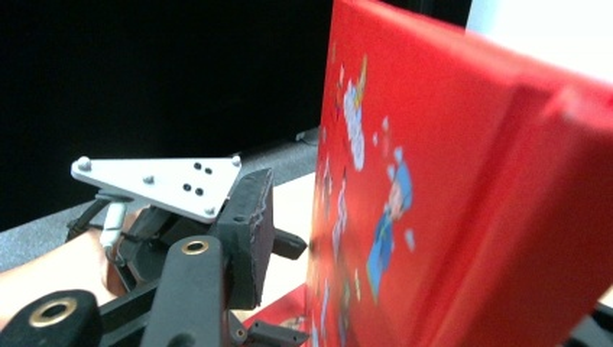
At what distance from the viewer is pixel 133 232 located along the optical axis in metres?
0.18

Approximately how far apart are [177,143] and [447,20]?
4.100 feet

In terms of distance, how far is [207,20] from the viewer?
3.758 feet

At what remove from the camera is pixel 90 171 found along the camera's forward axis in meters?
0.16

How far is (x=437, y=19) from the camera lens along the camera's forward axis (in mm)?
1317

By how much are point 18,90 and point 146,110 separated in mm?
370

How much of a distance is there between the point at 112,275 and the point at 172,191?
0.224 feet

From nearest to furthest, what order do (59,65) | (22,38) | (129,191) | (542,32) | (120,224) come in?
(129,191)
(120,224)
(22,38)
(59,65)
(542,32)

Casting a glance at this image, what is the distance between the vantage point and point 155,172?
177 millimetres

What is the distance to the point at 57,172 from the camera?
116.5cm

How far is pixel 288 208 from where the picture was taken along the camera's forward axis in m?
0.43

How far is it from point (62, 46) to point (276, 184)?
0.93m

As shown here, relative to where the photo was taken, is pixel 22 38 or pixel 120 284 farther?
pixel 22 38

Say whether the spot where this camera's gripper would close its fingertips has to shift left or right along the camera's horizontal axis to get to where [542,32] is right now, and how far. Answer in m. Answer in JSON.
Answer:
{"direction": "right", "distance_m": 0.936}

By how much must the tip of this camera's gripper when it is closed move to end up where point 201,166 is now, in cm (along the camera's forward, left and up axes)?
(8.4, 7.4, 1.1)

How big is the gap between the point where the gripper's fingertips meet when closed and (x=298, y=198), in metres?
0.34

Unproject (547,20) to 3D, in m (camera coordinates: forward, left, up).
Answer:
(1.214, -0.942, 0.595)

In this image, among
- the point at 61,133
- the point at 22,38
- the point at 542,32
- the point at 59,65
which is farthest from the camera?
the point at 542,32

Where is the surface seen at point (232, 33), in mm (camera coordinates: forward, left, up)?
(1216, 285, 543)

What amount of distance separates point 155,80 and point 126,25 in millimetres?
200

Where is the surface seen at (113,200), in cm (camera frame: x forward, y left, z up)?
(19.4, 11.9, -1.7)

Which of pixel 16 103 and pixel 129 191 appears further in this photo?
pixel 16 103

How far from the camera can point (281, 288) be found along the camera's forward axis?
0.33 meters

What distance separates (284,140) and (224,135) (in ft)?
1.52

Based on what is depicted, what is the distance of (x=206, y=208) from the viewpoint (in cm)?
17.8

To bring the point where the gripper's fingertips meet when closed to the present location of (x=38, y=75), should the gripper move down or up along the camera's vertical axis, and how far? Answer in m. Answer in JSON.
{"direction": "up", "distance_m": 0.316}

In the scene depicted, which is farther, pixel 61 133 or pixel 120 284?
pixel 61 133
